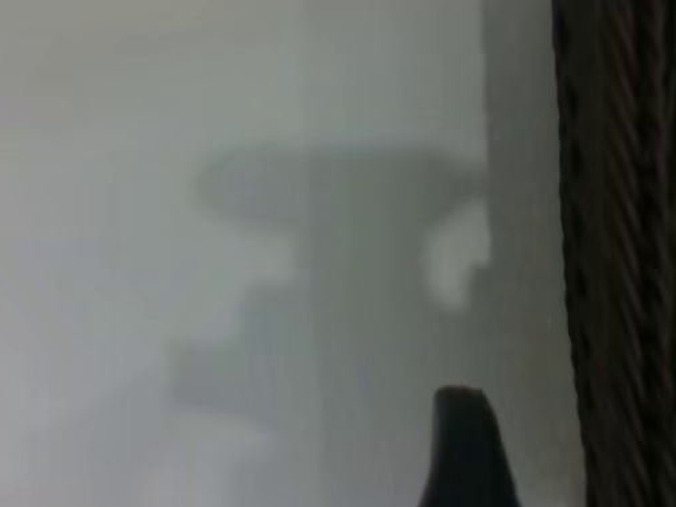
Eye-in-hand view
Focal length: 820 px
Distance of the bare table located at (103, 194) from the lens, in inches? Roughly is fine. 11 in
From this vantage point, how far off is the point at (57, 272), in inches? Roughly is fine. 11 in
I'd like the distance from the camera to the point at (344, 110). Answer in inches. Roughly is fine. 11 in
